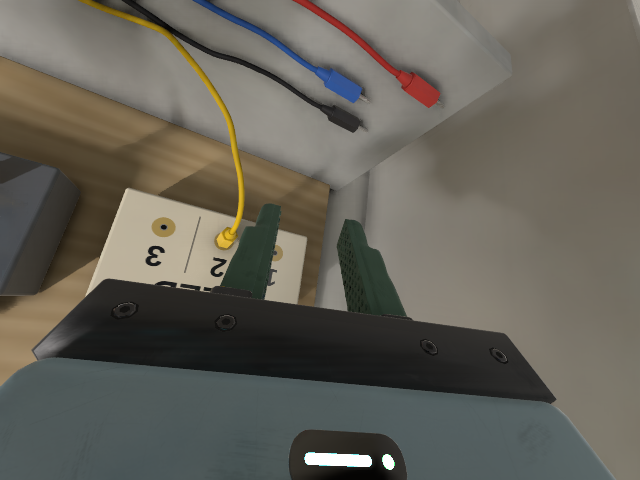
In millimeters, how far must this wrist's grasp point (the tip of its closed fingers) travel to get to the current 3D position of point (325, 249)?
227

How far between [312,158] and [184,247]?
187mm

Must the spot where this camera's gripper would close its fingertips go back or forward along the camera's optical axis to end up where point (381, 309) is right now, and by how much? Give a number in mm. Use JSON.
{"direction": "back", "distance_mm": 62}

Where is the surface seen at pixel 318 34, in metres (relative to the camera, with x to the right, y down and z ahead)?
(-0.001, -0.147, 0.181)

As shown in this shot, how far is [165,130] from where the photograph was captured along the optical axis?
0.950 ft

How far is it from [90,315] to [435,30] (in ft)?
0.756

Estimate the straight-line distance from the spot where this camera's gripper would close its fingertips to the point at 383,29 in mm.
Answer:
145

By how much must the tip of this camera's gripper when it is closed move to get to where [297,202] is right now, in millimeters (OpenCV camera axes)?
(-26, -44, 202)

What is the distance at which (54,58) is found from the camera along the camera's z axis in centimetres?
23.0

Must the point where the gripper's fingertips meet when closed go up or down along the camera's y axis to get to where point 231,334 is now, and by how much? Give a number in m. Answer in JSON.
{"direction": "down", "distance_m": 0.029}

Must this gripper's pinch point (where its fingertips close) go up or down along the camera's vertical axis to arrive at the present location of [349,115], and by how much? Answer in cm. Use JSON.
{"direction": "up", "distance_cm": 11.0}

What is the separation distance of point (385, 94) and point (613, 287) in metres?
0.213

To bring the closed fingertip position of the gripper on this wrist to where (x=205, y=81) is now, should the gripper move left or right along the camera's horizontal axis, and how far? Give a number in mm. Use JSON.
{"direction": "left", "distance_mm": 67}

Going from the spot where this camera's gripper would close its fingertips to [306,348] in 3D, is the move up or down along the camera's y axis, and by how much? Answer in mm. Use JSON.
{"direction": "down", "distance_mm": 32}

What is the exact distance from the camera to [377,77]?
207 millimetres

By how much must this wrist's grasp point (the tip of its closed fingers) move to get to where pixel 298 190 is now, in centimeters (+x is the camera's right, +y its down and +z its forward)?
(-2.5, -6.2, 20.6)

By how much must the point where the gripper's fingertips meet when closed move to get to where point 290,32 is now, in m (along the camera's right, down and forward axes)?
(-0.015, -0.141, 0.030)

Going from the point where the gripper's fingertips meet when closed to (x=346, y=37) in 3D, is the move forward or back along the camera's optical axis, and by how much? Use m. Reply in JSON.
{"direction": "forward", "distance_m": 0.028}

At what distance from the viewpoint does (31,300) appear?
214mm

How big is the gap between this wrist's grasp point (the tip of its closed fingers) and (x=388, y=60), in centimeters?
14.6
